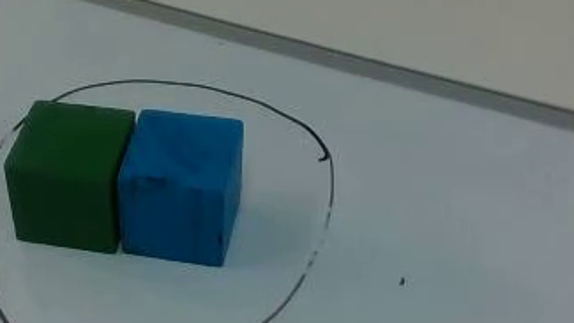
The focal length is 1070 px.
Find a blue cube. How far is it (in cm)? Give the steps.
Position in the image: (182, 165)
Edge pixels: (170, 258), (188, 115)
Span in the image = √((188 - 170)² + (258 - 115)²) = 144 px
True span ≈ 6.6 cm
Distance from the camera = focal length · true span / span in the image = 1070 · 6.6 / 144 = 49.0 cm
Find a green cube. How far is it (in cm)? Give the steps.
Position in the image: (64, 159)
Edge pixels: (56, 244), (74, 104)
Span in the image = √((74 - 56)² + (244 - 104)²) = 141 px
True span ≈ 6.6 cm
Distance from the camera = focal length · true span / span in the image = 1070 · 6.6 / 141 = 50.1 cm
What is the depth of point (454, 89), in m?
0.585
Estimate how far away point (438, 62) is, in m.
0.605
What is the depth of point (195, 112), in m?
0.579
